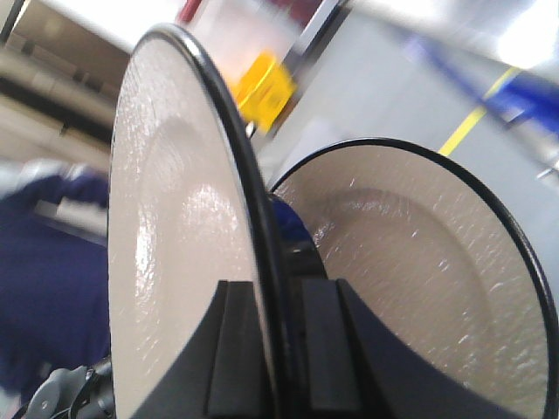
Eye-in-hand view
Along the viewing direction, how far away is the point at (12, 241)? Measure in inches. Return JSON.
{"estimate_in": 42.5}
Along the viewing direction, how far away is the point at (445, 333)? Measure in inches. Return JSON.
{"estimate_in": 9.2}
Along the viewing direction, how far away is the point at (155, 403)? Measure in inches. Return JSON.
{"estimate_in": 2.7}
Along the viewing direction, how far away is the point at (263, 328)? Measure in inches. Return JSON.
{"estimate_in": 3.5}
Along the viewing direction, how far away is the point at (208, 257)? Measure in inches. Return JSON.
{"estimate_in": 7.1}
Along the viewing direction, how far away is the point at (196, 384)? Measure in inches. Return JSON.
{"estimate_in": 2.9}
